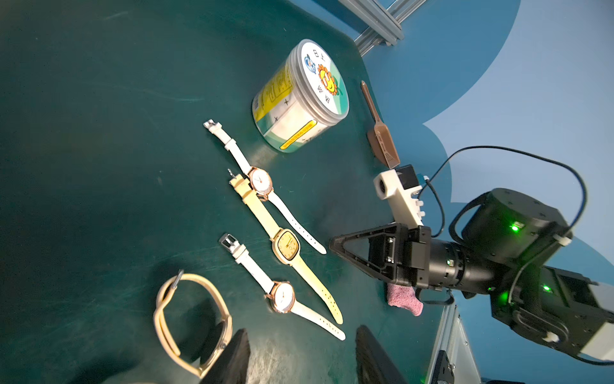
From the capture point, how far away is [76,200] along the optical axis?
0.141m

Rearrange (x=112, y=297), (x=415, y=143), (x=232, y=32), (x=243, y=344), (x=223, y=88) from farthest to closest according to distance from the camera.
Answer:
1. (x=415, y=143)
2. (x=232, y=32)
3. (x=223, y=88)
4. (x=112, y=297)
5. (x=243, y=344)

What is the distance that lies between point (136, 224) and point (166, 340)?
0.081 meters

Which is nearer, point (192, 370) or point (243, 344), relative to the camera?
point (243, 344)

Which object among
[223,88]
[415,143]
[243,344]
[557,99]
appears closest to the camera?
[243,344]

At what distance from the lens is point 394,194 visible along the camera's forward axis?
10.93 inches

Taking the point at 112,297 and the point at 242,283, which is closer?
the point at 112,297

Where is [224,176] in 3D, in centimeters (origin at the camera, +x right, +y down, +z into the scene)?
(-8.0, -3.1, 21.8)

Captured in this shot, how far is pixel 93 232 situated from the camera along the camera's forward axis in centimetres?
14.3

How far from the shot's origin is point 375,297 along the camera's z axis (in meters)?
0.359

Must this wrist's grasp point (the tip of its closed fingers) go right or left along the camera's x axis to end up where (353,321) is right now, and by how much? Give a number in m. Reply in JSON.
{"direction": "right", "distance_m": 0.072}

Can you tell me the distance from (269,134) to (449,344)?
641 millimetres

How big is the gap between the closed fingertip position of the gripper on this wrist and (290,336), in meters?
0.155

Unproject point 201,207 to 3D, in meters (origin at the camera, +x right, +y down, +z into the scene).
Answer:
(-0.093, -0.002, 0.195)

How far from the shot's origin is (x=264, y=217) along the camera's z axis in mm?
236

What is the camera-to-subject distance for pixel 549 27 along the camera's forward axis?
1.314 feet

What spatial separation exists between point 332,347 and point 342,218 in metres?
0.167

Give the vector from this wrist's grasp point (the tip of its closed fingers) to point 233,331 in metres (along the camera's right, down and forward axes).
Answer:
(-0.062, 0.051, 0.096)

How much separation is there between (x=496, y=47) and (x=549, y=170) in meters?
0.265

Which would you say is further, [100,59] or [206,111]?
[206,111]

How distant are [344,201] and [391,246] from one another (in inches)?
4.83

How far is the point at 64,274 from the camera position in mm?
130

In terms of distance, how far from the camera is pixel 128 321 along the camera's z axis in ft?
0.473

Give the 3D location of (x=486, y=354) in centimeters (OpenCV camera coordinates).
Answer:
(54.4, 40.0, 63.1)

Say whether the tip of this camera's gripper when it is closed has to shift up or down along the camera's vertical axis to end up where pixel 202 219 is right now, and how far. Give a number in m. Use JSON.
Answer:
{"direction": "up", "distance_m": 0.042}

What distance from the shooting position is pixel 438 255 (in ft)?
0.786

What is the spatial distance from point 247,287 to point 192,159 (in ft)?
0.410
